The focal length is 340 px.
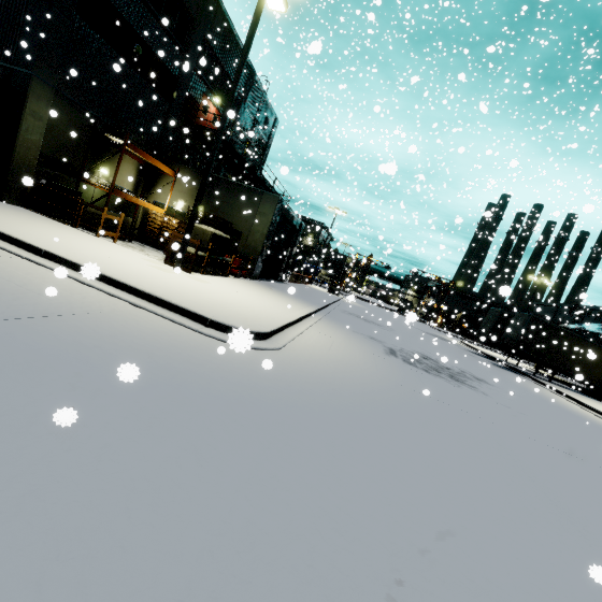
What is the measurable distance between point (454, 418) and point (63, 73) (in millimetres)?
18552

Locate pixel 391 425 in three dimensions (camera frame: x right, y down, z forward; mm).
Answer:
(1449, 2012, 5553)

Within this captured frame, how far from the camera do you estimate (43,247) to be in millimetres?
7573

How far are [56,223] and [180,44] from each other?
1335cm

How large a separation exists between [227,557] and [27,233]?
32.4ft

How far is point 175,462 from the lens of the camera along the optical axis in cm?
276

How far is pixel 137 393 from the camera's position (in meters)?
3.55

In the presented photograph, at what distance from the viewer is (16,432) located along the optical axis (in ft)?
7.90

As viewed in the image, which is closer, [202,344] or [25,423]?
[25,423]

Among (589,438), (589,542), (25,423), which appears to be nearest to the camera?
(25,423)

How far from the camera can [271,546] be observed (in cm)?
231

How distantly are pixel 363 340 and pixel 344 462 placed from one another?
10.6m

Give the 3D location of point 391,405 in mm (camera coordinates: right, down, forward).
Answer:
(1724, 2023, 6619)

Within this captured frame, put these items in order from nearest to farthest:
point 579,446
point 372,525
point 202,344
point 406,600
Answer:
point 406,600
point 372,525
point 202,344
point 579,446

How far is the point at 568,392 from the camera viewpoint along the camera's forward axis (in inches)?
908

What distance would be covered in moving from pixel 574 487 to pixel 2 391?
816 centimetres

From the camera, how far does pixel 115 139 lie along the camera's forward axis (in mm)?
15898

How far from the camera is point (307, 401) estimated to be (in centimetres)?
520

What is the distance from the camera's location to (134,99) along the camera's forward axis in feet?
58.0

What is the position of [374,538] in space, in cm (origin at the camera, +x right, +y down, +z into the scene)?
(60, 195, 280)

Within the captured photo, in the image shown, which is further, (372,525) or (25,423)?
(372,525)

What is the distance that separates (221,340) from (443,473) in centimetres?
426

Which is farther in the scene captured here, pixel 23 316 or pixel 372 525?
pixel 23 316
